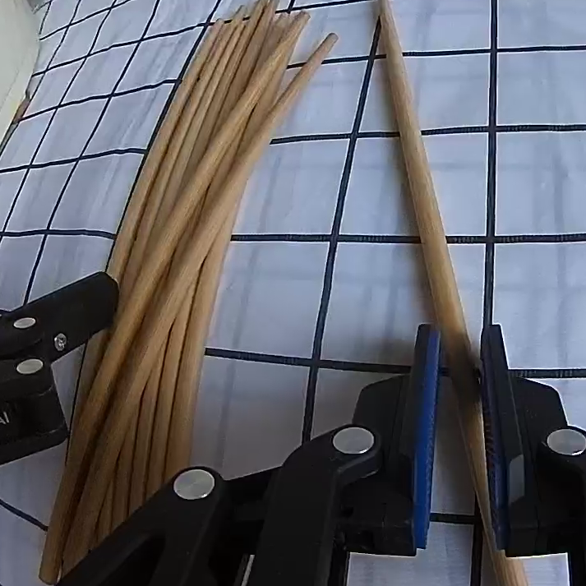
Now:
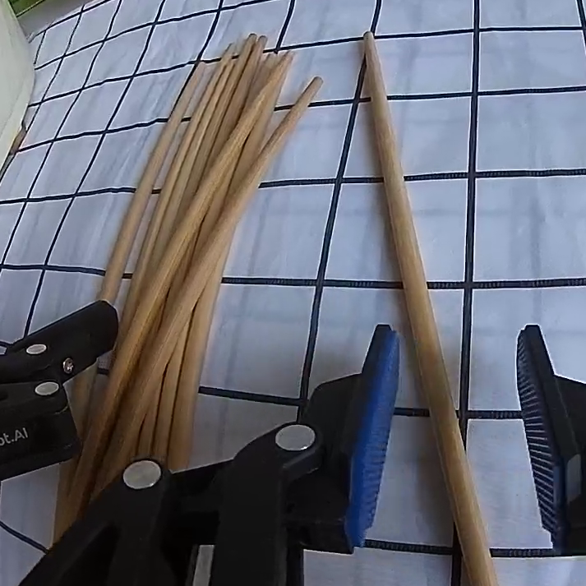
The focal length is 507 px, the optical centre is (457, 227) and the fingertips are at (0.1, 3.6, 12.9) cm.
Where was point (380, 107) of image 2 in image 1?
[395, 63]
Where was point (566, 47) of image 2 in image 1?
[585, 7]
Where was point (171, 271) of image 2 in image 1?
[178, 229]
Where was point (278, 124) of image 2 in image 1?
[290, 81]
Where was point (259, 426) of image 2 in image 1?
[274, 395]
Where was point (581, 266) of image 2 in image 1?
out of view
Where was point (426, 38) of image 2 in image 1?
out of view
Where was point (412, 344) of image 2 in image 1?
[431, 300]
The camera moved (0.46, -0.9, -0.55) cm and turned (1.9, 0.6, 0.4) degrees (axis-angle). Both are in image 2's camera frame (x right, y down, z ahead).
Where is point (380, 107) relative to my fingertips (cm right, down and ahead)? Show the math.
In image 1: (395, 63)
Lens distortion: too large to triangulate
Estimated depth ≈ 18.9 cm
Right of the camera = (x - centre x) * depth / focal length = (380 - 457) * 18.9 / 507 = -2.9 cm
Down from the camera = (y - centre y) * depth / focal length = (107 - 227) * 18.9 / 507 = -4.5 cm
From the fingertips = (right, down, depth) - fingertips = (-2.9, -4.5, 18.9) - (0.1, 3.6, 12.9) = (-3.0, -8.1, 6.0) cm
Between the fingers? no
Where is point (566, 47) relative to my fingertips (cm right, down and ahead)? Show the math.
In image 1: (585, 7)
Lens distortion: too large to triangulate
Estimated depth ≈ 19.8 cm
Right of the camera ≈ 4.6 cm
Down from the camera ≈ -7.5 cm
From the fingertips = (right, down, depth) - fingertips = (4.6, -7.5, 19.8) - (0.1, 3.6, 12.9) = (4.5, -11.1, 6.9) cm
Between the fingers? no
